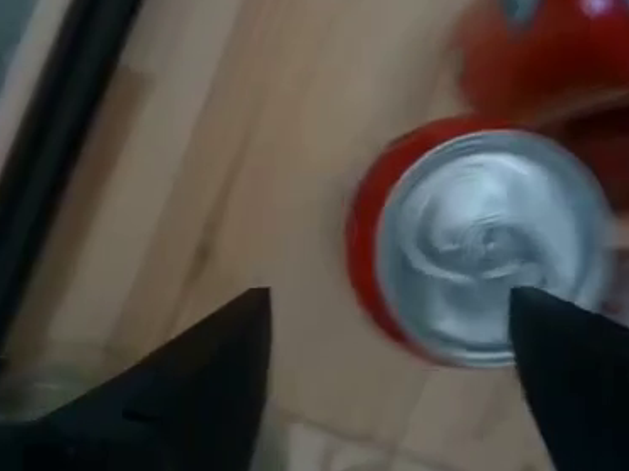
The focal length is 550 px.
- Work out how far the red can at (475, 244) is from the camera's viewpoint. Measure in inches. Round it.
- Around 5 in
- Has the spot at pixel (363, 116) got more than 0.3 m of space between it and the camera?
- No
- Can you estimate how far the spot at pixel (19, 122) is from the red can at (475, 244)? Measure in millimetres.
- Around 189 mm
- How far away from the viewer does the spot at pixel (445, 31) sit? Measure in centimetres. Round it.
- Around 24 cm
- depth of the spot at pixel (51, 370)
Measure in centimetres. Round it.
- Around 25 cm
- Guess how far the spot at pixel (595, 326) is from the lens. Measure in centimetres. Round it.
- Around 8 cm
